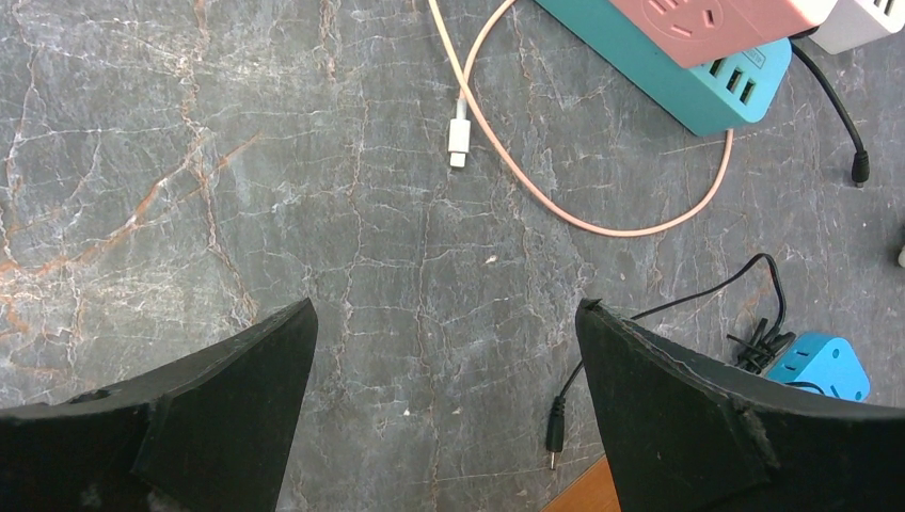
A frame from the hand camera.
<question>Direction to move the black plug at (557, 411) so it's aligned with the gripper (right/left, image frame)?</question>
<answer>left</answer>
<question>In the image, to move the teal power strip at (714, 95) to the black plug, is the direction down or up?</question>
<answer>down</answer>
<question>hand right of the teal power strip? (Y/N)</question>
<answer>N</answer>
